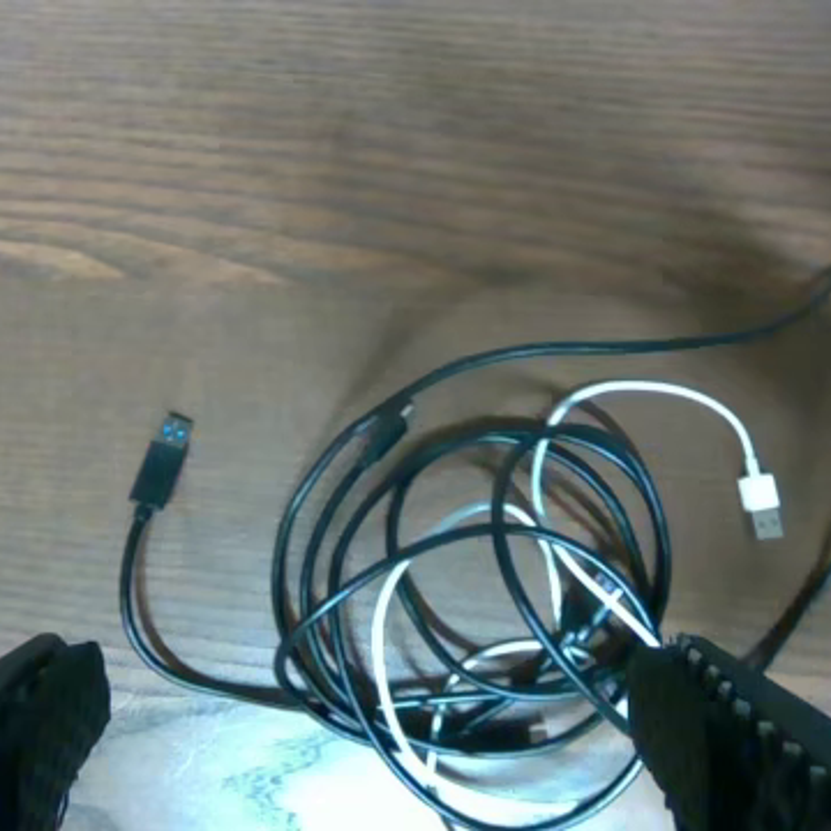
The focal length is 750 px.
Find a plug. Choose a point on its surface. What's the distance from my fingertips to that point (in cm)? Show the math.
Where the fingertips would meet: pixel (365, 681), depth ≈ 9.5 cm
Plug: pixel (760, 485), depth ≈ 31.5 cm
Ahead = object depth - fingertip depth = 31.5 - 9.5 = 22.0 cm
Right of the fingertips ≈ 16.4 cm
Down from the fingertips ≈ -0.4 cm
Distance = √(ahead² + right² + down²) = √(22.0² + 16.4² + (-0.4)²) = 27.4 cm
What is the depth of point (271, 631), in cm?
31.3
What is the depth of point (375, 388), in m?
0.328
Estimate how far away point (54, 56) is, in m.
0.357
